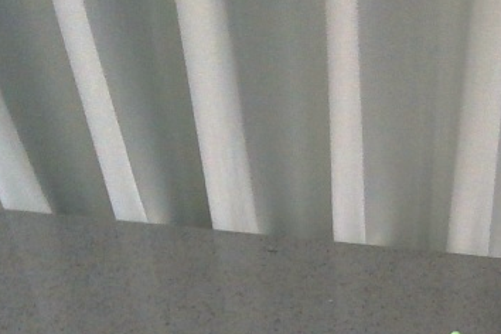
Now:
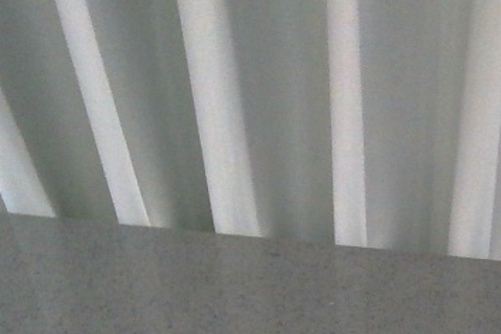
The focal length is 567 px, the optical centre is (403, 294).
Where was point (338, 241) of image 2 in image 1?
[337, 238]
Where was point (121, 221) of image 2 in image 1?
[117, 217]
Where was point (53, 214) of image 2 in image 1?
[49, 210]
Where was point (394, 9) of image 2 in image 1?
[393, 4]
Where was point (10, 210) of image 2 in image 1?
[6, 206]
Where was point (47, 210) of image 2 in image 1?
[43, 206]
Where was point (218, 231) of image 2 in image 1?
[216, 227]
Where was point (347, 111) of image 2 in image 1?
[346, 107]
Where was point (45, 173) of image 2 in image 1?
[42, 169]
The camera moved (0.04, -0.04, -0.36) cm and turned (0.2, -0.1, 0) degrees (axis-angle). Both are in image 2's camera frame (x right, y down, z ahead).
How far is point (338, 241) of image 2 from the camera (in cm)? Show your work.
Same point in image 1: (337, 238)
Lens distortion: small
Corrected for the turn = (337, 238) rotated by (-0.2, 0.1, 0) degrees = (338, 240)
Shift in y = 240 - 241 = -1 px, too small to triangulate
Depth: about 71.5 cm
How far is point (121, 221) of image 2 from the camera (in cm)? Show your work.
Same point in image 1: (117, 217)
Lens distortion: small
Corrected for the turn = (117, 217) rotated by (-0.2, 0.1, 0) degrees = (118, 219)
Shift in x = 118 - 121 = -3 px, too small to triangulate
Depth: about 73.9 cm
